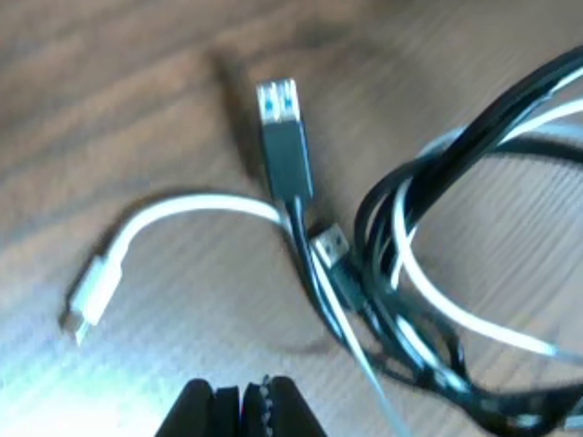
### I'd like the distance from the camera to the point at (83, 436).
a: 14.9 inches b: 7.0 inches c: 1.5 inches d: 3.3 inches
b: 7.0 inches

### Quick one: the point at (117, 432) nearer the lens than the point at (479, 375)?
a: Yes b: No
a: Yes

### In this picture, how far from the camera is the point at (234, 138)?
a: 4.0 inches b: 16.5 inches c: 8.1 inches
c: 8.1 inches

